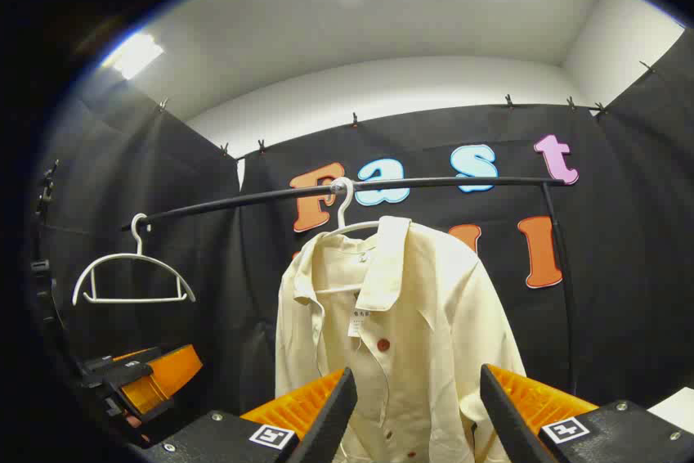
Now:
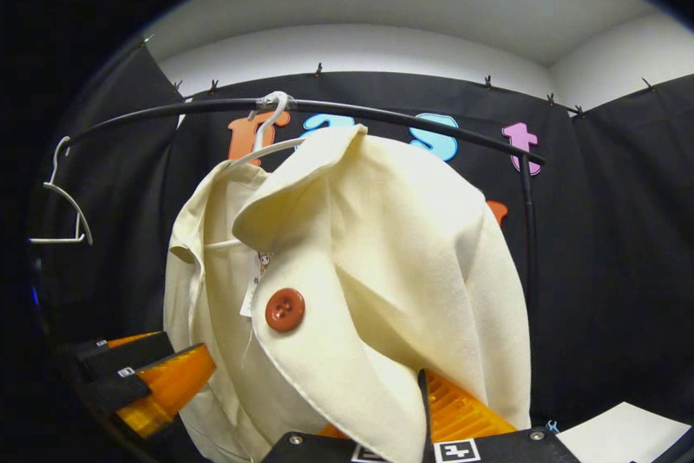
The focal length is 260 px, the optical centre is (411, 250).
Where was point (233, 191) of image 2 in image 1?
[328, 254]
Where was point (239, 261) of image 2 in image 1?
[340, 300]
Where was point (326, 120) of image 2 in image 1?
[377, 168]
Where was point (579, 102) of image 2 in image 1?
[597, 98]
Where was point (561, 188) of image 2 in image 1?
[600, 191]
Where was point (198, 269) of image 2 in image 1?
[318, 309]
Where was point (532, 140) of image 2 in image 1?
[564, 149]
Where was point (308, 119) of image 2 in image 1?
[361, 168]
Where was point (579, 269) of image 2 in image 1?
[631, 266]
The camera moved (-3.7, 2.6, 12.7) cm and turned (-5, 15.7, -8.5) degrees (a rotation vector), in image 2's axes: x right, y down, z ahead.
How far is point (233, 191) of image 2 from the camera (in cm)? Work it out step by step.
In image 1: (328, 254)
Lens distortion: too large to triangulate
Depth ≈ 25.2 cm
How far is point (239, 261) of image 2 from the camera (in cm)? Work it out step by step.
In image 1: (340, 300)
Lens distortion: too large to triangulate
Depth ≈ 26.2 cm
